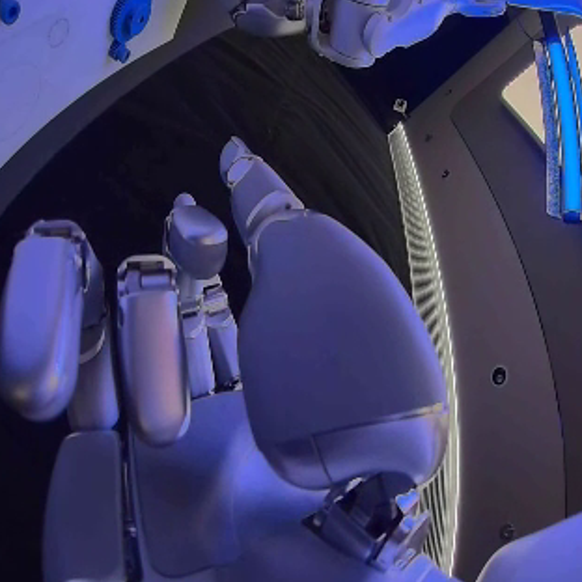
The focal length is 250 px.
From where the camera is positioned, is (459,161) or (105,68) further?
(459,161)

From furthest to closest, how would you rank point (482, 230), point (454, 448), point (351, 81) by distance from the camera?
point (351, 81), point (482, 230), point (454, 448)

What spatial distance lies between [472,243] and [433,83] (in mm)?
2035

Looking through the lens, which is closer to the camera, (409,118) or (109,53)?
(109,53)

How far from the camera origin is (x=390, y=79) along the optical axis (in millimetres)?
2466

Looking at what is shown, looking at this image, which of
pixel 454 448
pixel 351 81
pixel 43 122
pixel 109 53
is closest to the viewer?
pixel 43 122

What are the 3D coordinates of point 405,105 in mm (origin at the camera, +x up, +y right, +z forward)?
(1773, 1494, 2621)

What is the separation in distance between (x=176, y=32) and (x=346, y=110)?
2113mm

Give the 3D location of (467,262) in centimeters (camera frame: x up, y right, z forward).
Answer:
(11.1, 117.1, 145.9)

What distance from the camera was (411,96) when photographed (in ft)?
8.362

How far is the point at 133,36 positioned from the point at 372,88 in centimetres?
315.6

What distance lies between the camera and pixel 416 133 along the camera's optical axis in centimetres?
245.2

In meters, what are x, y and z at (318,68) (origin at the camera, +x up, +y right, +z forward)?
(1.682, 0.310, 2.010)

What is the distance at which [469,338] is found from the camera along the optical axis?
1270 millimetres

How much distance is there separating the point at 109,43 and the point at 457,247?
1953 millimetres

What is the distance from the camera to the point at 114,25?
0.153 metres

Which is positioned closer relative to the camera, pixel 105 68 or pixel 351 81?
pixel 105 68

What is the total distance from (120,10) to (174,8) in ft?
0.479

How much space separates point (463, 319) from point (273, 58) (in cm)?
179.7

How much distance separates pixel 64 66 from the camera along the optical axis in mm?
131

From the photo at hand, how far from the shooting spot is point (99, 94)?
0.230 m

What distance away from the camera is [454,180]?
5.880ft

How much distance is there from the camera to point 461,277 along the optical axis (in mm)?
1456
